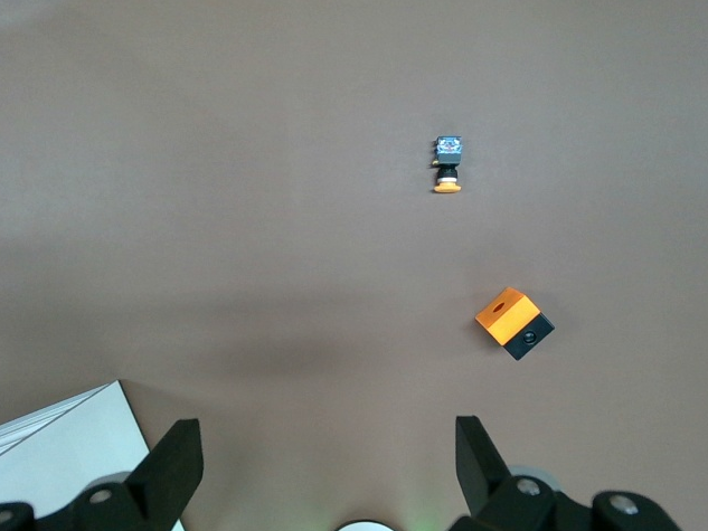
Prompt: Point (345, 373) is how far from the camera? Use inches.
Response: about 27.3 in

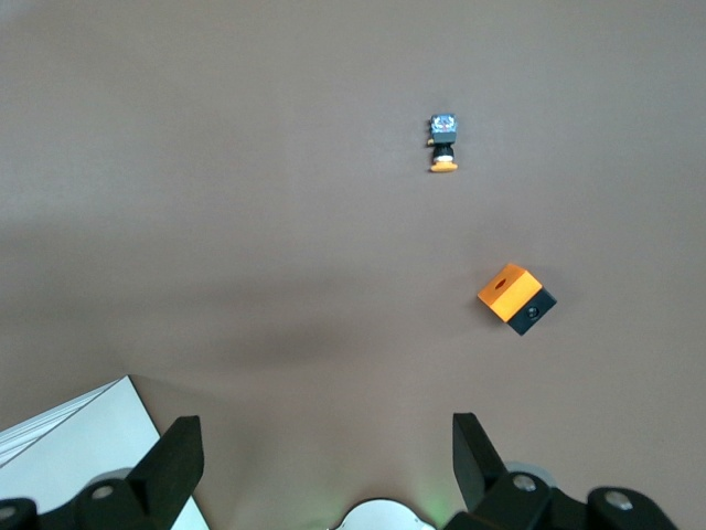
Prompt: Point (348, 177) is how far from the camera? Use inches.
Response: about 25.5 in

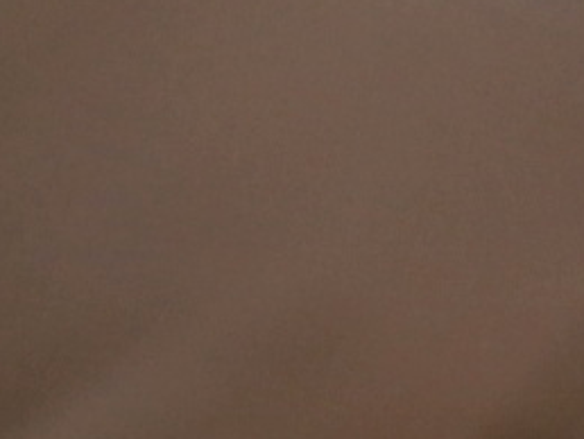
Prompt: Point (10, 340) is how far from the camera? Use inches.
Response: about 18.8 in

